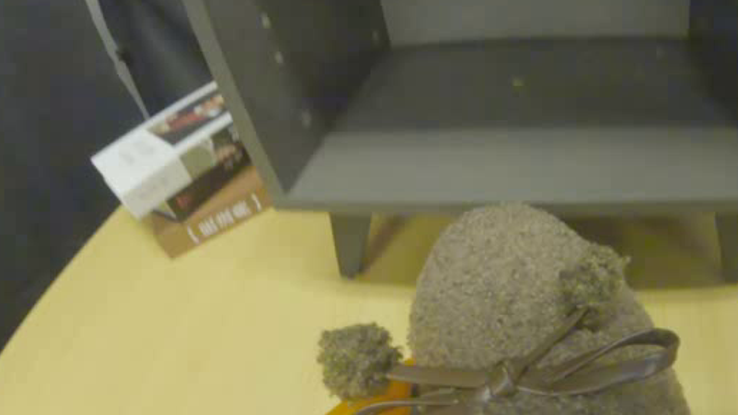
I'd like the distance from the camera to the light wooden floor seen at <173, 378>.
about 385 millimeters
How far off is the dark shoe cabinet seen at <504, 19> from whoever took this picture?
about 469 millimeters
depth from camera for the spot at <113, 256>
about 567 millimeters
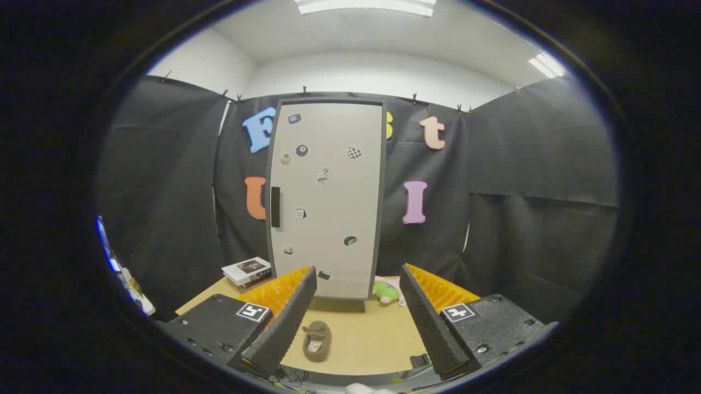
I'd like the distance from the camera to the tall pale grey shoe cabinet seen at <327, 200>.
about 562 millimeters
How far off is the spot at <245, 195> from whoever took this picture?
about 1019 millimeters
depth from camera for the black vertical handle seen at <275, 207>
about 555 millimeters
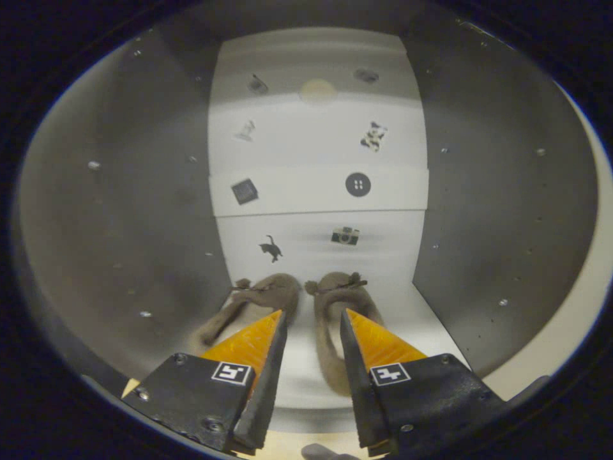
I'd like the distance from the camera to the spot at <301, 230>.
about 333 millimeters
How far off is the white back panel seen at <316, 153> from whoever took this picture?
about 295 millimeters
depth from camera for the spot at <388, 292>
about 342 millimeters
